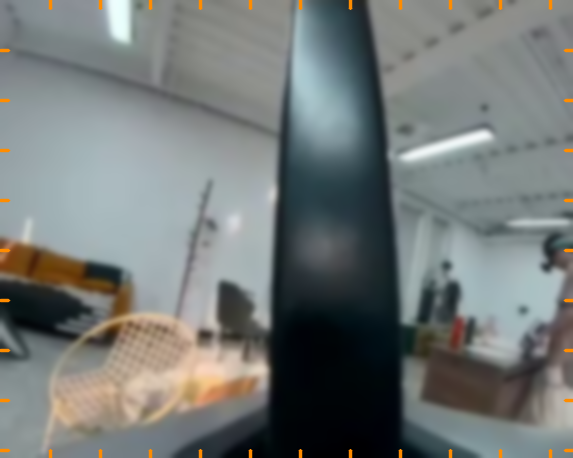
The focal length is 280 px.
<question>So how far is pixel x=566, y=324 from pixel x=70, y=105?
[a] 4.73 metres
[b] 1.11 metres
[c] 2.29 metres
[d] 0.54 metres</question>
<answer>[a] 4.73 metres</answer>
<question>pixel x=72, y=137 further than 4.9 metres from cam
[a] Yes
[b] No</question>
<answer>[b] No</answer>
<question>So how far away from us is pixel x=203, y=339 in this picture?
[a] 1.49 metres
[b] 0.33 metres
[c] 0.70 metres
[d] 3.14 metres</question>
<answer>[d] 3.14 metres</answer>
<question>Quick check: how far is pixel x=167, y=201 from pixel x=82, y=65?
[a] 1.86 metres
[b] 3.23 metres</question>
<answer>[a] 1.86 metres</answer>
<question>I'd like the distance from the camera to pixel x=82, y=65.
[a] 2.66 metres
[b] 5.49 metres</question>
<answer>[a] 2.66 metres</answer>
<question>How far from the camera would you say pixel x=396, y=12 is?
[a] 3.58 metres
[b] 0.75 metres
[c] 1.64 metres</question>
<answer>[c] 1.64 metres</answer>
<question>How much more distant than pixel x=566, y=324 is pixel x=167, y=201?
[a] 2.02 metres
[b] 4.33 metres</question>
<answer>[a] 2.02 metres</answer>
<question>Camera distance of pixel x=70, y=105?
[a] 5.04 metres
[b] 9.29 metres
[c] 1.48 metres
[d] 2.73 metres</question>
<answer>[d] 2.73 metres</answer>
